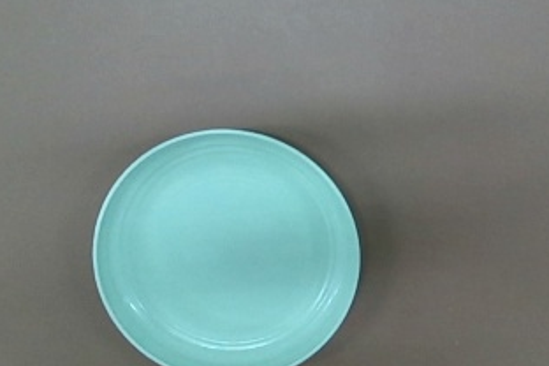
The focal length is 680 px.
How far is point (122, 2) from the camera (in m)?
0.493
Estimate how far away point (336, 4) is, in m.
0.497
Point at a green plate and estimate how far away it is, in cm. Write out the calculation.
Position in the image: (224, 238)
Endpoints: (94, 256), (359, 256)
Span in the image = 359 - 94 = 265 px
True span ~ 19.7 cm
Depth = focal length * true span / span in the image = 680 * 19.7 / 265 = 50.6 cm
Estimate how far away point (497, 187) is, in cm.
52.6
